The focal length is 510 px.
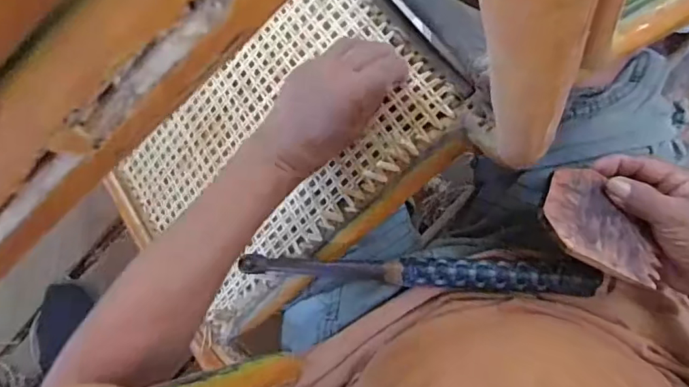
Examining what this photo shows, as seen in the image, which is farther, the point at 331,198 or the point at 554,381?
the point at 331,198

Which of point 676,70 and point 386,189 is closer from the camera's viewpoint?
point 386,189

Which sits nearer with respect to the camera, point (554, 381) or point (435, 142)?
point (554, 381)

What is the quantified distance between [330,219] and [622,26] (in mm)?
265

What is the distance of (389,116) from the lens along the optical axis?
0.431 m

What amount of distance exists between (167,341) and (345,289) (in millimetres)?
158

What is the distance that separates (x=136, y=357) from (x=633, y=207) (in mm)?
370

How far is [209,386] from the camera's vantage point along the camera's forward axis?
0.841 ft

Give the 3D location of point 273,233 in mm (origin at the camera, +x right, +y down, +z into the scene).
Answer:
(-68, 38, 489)

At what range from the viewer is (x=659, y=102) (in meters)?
0.437

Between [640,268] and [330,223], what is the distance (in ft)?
0.799

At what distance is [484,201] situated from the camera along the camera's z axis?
0.514m

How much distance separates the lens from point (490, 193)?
19.99 inches

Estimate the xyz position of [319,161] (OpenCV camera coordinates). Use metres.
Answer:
(-0.020, -0.026, 0.411)

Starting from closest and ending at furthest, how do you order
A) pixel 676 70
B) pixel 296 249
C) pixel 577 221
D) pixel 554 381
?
pixel 554 381, pixel 577 221, pixel 296 249, pixel 676 70

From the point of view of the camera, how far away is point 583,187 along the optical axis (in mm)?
385

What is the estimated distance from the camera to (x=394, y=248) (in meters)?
0.483

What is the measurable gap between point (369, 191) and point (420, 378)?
0.499 ft

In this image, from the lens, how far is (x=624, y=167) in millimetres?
397

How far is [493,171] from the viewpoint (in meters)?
0.503

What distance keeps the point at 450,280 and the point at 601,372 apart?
12.5cm

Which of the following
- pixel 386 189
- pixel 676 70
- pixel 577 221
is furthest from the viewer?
pixel 676 70

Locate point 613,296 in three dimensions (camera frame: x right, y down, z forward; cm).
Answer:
(23.2, 8.9, 43.9)
